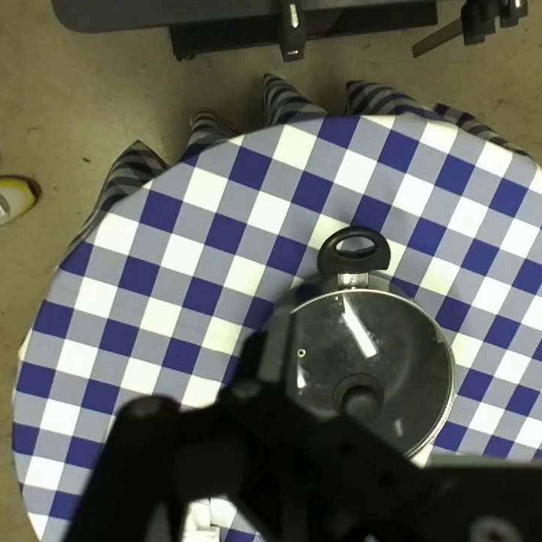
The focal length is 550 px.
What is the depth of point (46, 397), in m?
0.72
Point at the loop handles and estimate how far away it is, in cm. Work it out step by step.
Position in the image: (353, 263)
Endpoints: (317, 254), (389, 246)
Apparent span = sqrt((389 - 317)^2 + (254 - 246)^2) = 72 px
True span ≈ 7.8 cm
Depth = focal length * true span / apparent span = 550 * 7.8 / 72 = 59.6 cm
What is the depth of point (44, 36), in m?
1.24
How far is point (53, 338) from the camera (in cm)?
70.1
